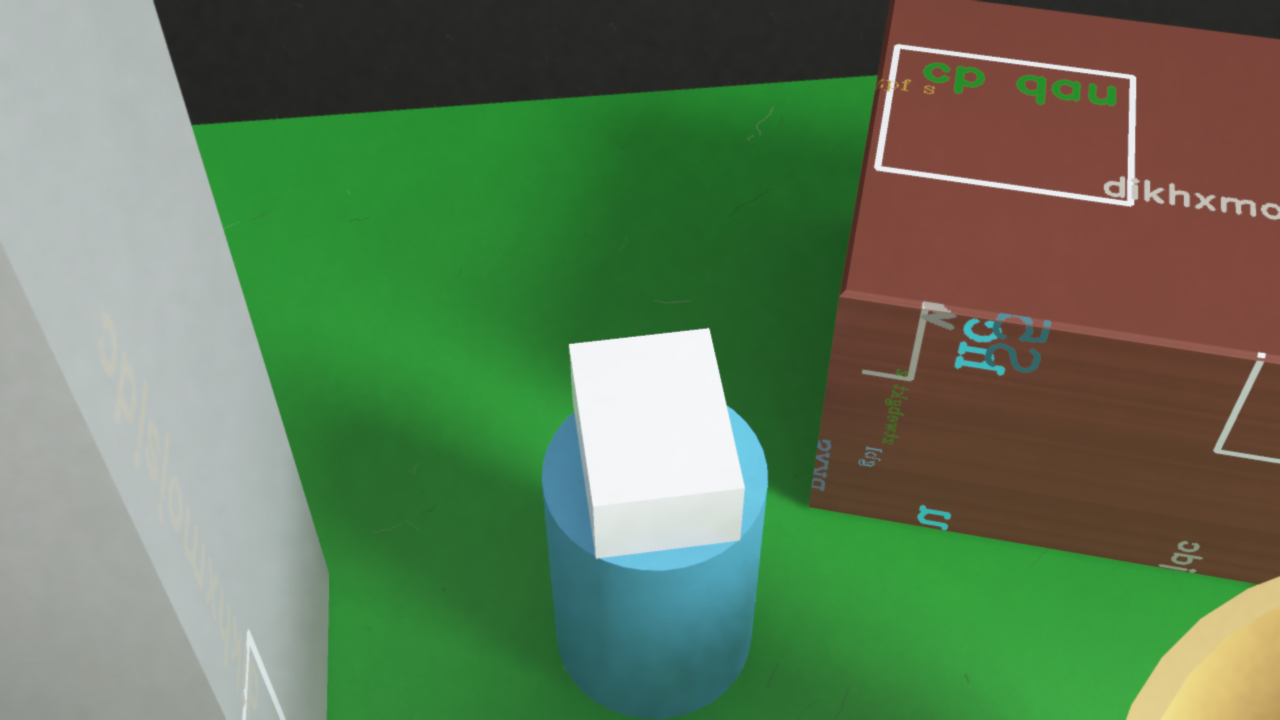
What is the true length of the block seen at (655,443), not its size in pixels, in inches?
Approximately 1.2 inches
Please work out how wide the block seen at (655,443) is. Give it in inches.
Approximately 0.8 inches
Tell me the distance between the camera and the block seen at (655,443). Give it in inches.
Approximately 8.0 inches
